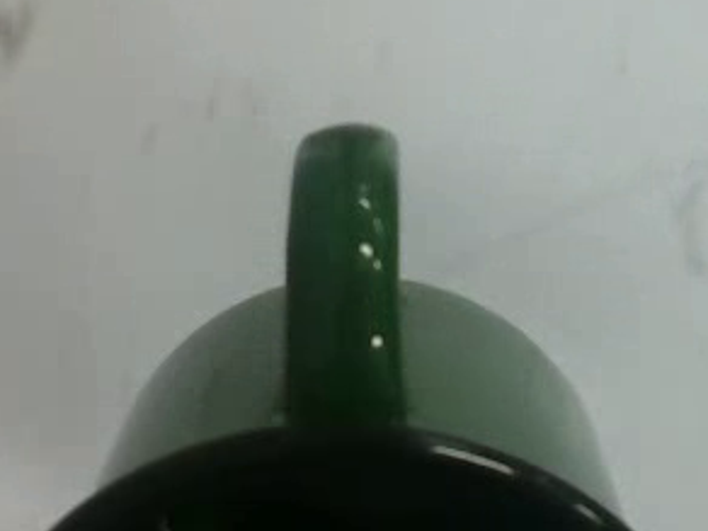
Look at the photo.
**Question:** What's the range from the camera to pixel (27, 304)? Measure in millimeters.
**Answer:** 356

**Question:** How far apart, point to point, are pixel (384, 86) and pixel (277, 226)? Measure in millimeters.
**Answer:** 44

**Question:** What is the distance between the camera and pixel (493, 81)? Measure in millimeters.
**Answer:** 363

